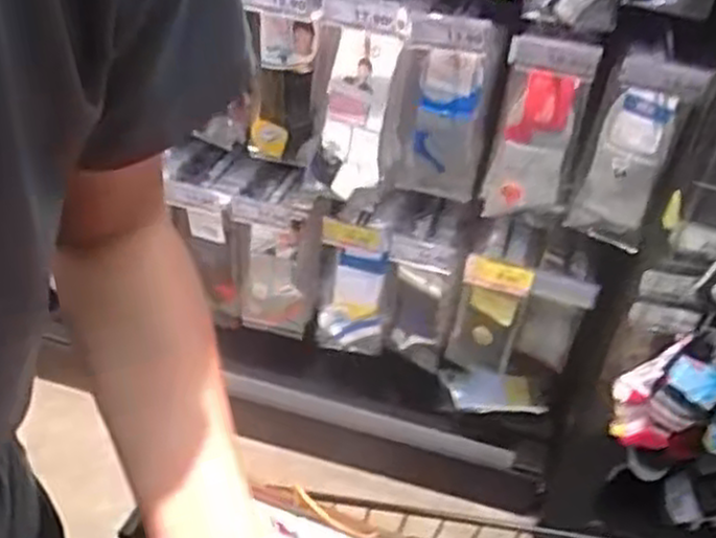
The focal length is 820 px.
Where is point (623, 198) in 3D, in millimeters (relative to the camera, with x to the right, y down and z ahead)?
(377, -97, 1156)

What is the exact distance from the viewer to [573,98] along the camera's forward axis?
1.081 meters

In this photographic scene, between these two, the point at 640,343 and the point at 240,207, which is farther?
the point at 240,207

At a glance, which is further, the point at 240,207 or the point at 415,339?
the point at 415,339

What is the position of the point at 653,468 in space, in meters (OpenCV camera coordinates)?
(0.451, 0.304, 1.217)

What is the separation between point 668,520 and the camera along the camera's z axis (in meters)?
1.380

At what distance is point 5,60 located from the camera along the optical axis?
27.4cm

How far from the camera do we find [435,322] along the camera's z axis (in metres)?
1.405

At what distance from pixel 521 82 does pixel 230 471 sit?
764 mm

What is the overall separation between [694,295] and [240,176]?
770mm

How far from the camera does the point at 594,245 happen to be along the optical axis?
1318 millimetres

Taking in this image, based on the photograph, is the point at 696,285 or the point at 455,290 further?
the point at 455,290

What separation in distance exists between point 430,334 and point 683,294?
1.512 feet

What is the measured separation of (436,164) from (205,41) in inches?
32.69

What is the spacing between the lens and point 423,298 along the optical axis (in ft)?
4.578

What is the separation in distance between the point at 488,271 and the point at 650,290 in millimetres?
244

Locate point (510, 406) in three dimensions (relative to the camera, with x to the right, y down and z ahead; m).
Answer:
(0.303, 0.273, 1.590)

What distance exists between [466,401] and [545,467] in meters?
0.198

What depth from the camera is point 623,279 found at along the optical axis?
124.0 cm

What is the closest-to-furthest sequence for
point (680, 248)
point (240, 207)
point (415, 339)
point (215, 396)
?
point (215, 396)
point (680, 248)
point (240, 207)
point (415, 339)

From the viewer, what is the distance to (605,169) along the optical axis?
115.2cm

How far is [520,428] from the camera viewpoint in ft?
5.154

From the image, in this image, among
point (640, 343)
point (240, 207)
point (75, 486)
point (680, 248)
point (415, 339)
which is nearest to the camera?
point (75, 486)
